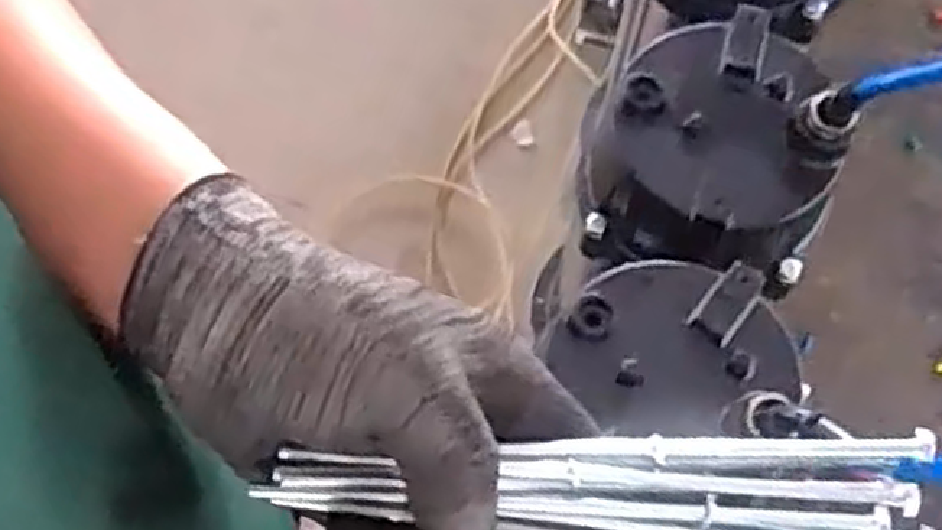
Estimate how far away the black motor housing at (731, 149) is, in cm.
52.8
